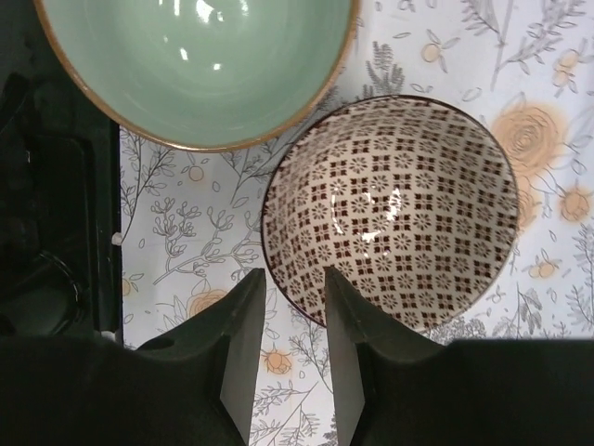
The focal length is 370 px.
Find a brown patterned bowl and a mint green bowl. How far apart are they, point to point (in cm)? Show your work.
Brown patterned bowl: pixel (394, 194), depth ≈ 21.1 cm
Mint green bowl: pixel (199, 74), depth ≈ 19.8 cm
Difference in the image plane ≈ 12.8 cm
Depth difference = 21.1 - 19.8 = 1.3 cm
Straight-line distance = √(difference in the image plane² + depth difference²) = √(12.8² + 1.3²) = 12.9 cm
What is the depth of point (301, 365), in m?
0.26
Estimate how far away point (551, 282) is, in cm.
24.3
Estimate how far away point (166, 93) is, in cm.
17.6
